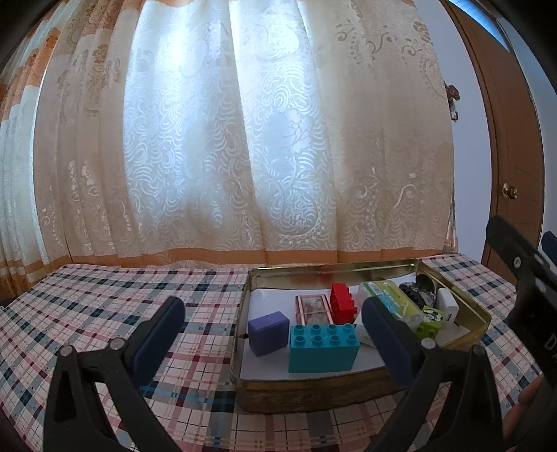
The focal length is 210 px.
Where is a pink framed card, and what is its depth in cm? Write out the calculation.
Pixel: (311, 309)
Edges: (295, 310), (330, 309)
Size in the image = √((330 - 295)² + (310 - 309)²) = 35 px
Actual size ≈ 4.3 cm
Depth = focal length · actual size / size in the image = 210 · 4.3 / 35 = 25.8 cm
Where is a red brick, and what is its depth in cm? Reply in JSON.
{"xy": [343, 302], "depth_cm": 23.6}
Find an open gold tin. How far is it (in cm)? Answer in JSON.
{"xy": [331, 269], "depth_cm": 31.4}
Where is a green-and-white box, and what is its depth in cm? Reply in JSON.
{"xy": [393, 299], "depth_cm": 20.0}
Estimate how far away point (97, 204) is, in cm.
38.4
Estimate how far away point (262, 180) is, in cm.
38.1
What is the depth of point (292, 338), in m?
0.177
